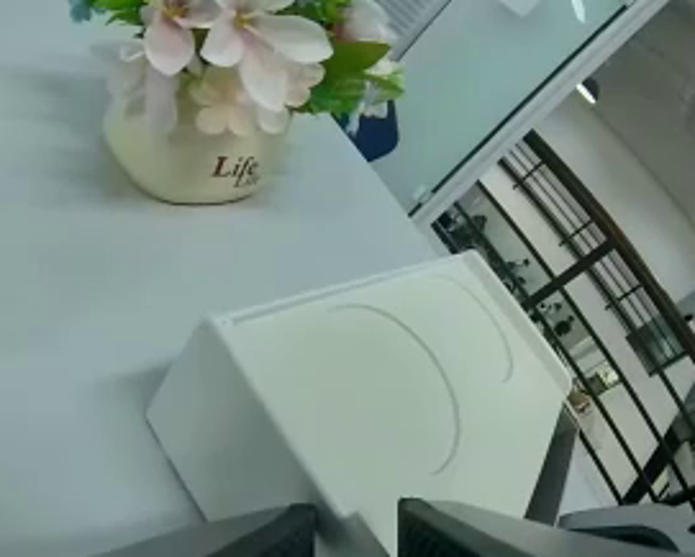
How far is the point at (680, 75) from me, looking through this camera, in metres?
About 3.259 m.
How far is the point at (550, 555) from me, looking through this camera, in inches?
About 2.5 in.
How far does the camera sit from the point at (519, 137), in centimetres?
About 184.8 cm.
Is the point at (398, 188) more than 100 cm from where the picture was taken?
Yes.
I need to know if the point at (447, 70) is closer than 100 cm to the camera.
No.
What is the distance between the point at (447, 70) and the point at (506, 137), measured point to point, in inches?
About 19.0 in.
